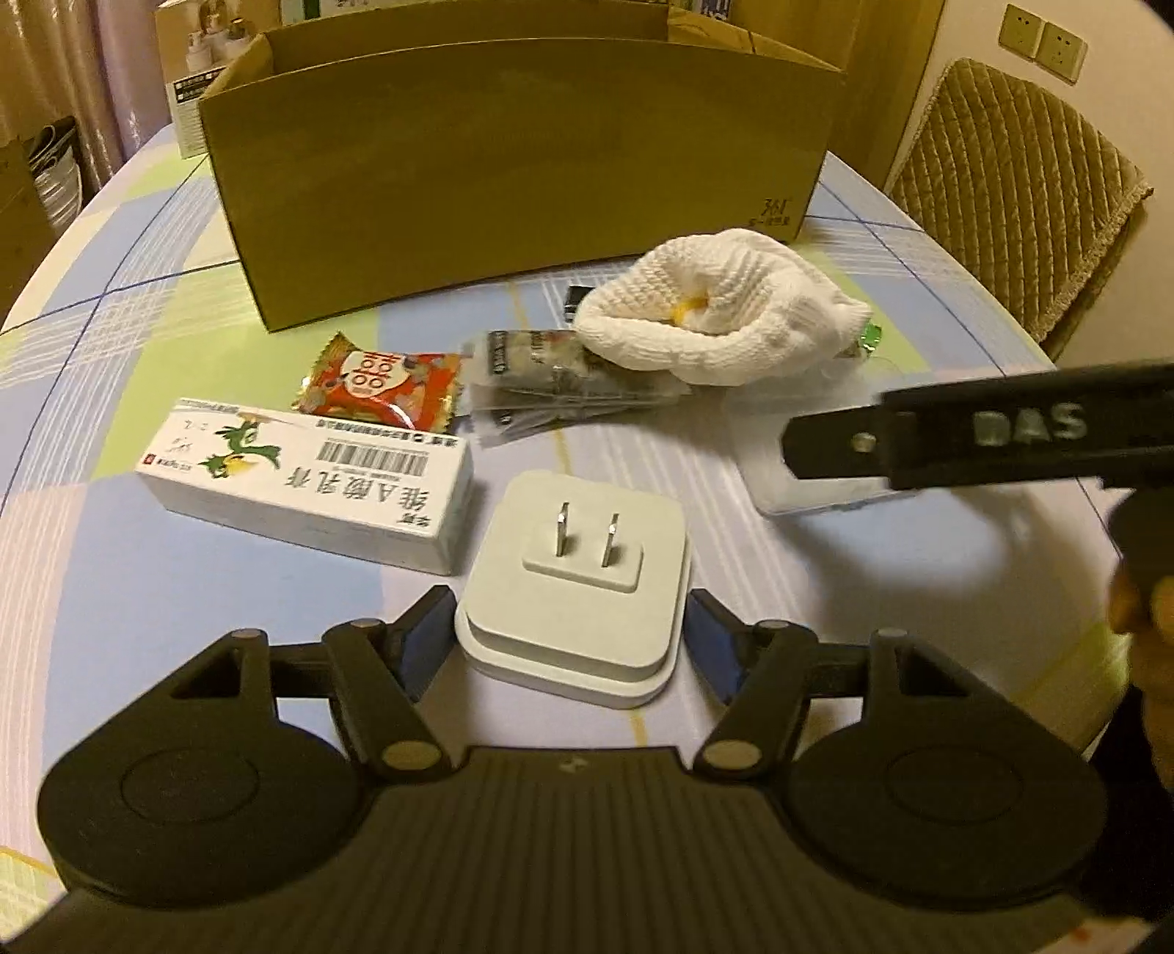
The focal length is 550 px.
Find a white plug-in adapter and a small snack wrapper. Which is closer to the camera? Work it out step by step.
White plug-in adapter: at (572, 601), depth ≈ 13.6 cm
Small snack wrapper: at (409, 392), depth ≈ 20.4 cm
Depths: 13.6 < 20.4
Closer to the camera: white plug-in adapter
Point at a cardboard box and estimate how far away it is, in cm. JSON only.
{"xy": [401, 150], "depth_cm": 19.7}
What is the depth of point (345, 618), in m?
0.164
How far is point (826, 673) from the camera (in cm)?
8.6
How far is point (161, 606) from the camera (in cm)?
15.4
